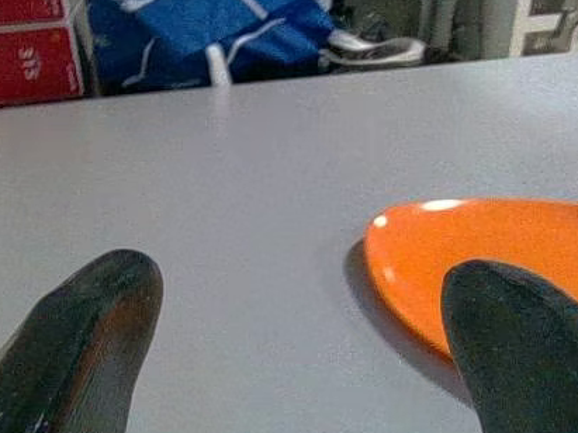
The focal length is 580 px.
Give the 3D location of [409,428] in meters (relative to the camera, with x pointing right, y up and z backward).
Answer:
(0.058, -0.103, -0.279)

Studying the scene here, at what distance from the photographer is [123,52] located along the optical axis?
818mm

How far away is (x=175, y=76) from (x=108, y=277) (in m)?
0.771

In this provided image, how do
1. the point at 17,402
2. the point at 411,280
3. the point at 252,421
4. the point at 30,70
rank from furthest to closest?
the point at 30,70
the point at 411,280
the point at 252,421
the point at 17,402

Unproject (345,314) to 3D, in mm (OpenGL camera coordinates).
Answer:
(35, -61, -359)

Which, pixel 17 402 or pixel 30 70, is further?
pixel 30 70

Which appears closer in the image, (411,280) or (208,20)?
(411,280)

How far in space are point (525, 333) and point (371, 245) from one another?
323mm

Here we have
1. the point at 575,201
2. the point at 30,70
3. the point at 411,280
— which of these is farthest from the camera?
the point at 30,70

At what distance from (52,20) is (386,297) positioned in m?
0.650

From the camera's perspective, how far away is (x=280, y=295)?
0.376 meters

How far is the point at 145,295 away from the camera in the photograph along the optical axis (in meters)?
0.092

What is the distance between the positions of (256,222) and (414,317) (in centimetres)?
16.7

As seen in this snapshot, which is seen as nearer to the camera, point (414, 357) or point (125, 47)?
point (414, 357)

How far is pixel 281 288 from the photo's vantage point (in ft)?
1.254

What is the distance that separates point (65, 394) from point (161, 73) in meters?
0.802

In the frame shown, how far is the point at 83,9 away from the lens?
81.9 cm

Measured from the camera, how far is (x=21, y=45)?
2.525ft

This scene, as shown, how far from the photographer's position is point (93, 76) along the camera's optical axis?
0.846 m

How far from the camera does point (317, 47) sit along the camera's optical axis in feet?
2.935

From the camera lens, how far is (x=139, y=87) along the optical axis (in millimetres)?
839

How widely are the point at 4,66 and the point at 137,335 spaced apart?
810mm

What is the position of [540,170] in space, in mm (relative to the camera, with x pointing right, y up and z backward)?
(229, 41, -536)
